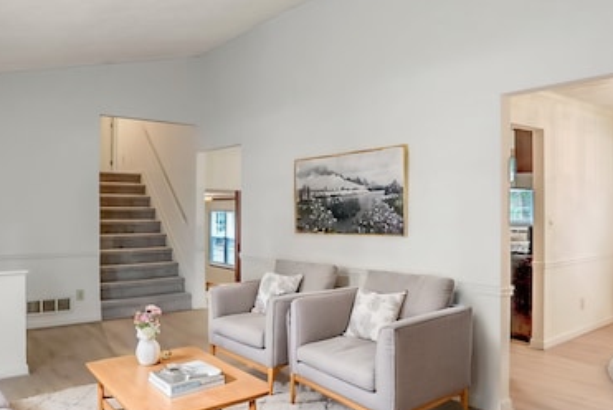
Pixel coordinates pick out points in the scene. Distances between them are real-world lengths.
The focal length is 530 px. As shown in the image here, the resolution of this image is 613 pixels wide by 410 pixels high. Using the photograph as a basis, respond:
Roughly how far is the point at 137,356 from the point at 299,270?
1733 mm

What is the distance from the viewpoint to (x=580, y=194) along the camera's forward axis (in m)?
5.45

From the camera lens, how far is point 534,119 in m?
4.87

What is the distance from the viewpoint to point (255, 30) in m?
5.83

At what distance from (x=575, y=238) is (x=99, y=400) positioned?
465 cm

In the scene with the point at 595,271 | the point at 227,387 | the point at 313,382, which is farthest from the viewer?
the point at 595,271

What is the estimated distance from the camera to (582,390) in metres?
3.71

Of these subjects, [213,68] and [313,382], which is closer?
[313,382]

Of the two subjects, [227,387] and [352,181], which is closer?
[227,387]

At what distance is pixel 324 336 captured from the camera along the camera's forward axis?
3.75 m

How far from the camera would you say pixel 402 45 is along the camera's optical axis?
4040 mm

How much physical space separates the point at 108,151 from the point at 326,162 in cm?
543

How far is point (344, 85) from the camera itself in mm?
4600

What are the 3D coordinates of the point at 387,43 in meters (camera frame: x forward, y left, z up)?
(4.17, -0.66, 1.28)

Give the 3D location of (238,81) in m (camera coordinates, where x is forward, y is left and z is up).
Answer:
(6.13, 0.75, 1.40)

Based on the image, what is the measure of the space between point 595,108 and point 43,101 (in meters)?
6.09

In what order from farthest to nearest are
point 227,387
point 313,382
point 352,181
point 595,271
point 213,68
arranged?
point 213,68 > point 595,271 > point 352,181 > point 313,382 > point 227,387

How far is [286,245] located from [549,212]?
263 cm

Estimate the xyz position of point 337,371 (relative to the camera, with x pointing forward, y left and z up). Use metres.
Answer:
(3.22, -0.20, -1.01)

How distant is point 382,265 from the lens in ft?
14.0

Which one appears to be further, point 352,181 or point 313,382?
point 352,181

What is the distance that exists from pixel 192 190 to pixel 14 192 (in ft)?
6.61

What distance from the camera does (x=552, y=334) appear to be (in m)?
4.98
